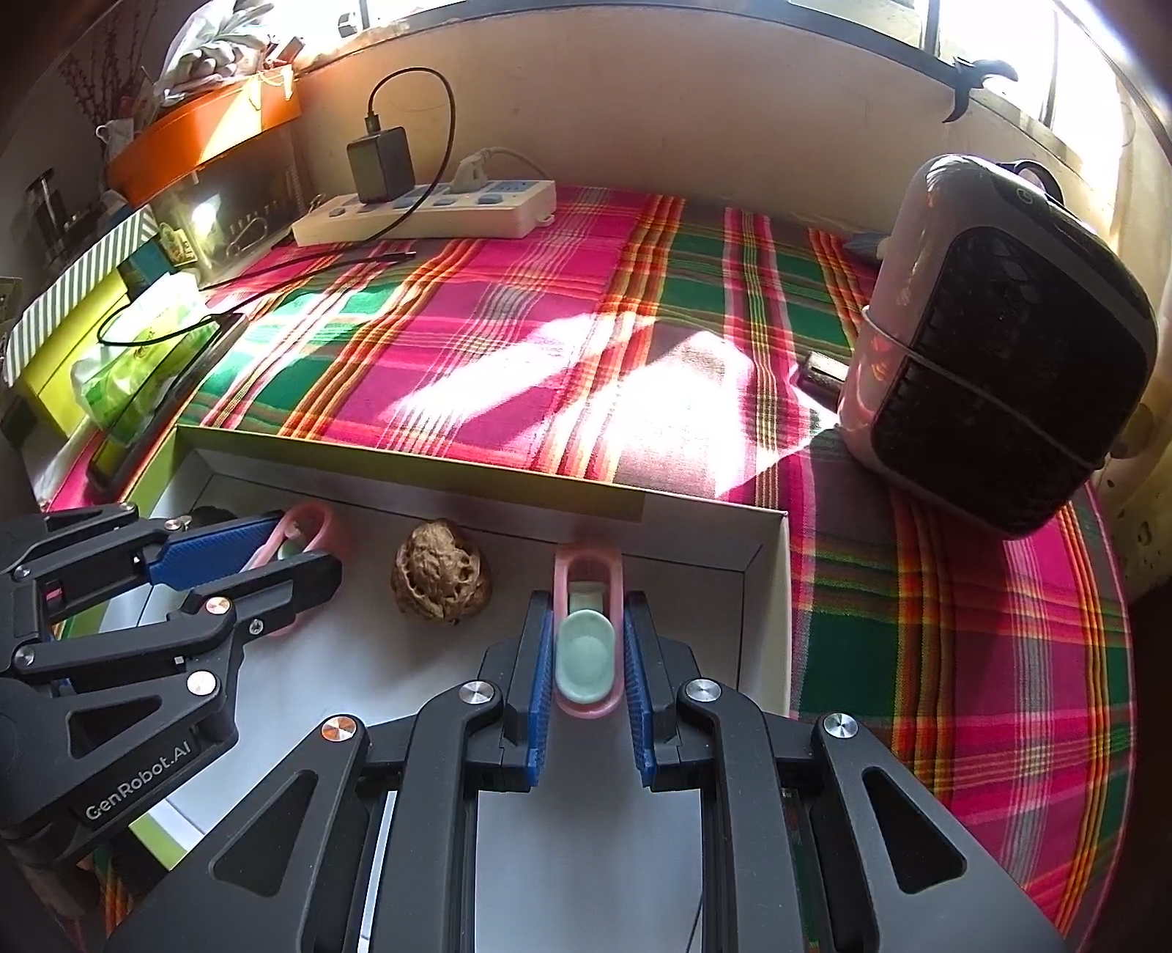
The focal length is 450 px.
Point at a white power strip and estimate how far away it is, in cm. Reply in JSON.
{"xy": [502, 210], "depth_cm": 26.7}
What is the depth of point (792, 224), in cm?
31.8
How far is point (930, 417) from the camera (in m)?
0.12
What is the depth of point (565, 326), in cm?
21.4
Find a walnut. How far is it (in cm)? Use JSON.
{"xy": [441, 580], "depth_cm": 11.0}
